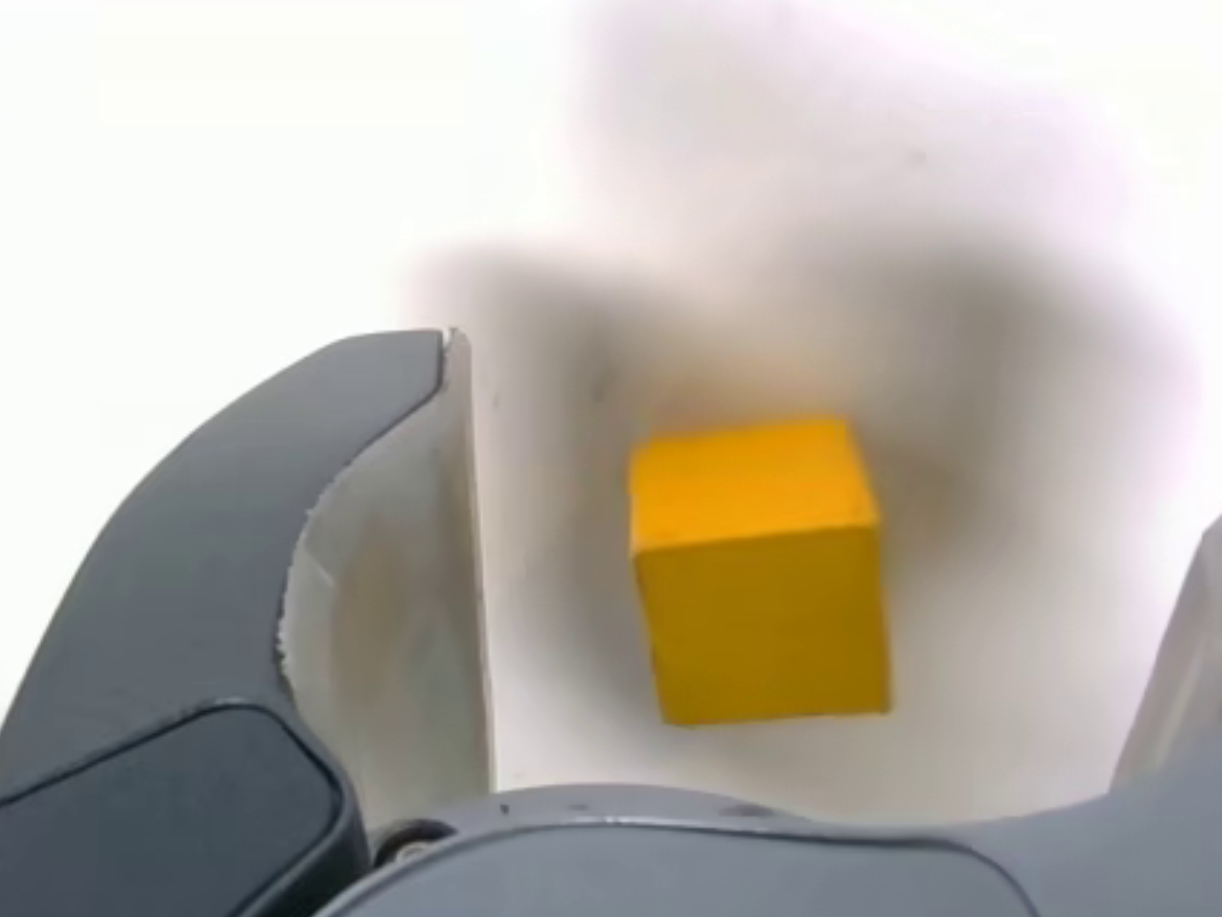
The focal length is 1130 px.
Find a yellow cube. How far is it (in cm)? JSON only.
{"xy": [757, 521], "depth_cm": 18.1}
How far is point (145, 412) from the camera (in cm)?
23.7
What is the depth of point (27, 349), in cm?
23.4
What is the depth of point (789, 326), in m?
0.207
